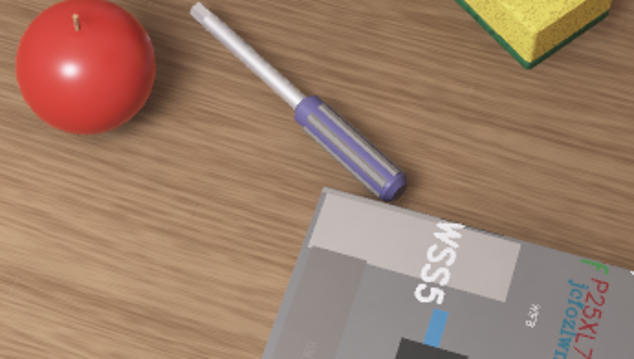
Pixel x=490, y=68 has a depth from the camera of 31.8 inches.
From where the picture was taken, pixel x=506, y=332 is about 27.8 inches away.
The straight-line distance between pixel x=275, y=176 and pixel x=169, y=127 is 2.3 inches.
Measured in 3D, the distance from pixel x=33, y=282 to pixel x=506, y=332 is 8.5 inches.
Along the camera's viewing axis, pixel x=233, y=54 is 31.6 inches out.
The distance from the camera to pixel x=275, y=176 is 30.6 inches.
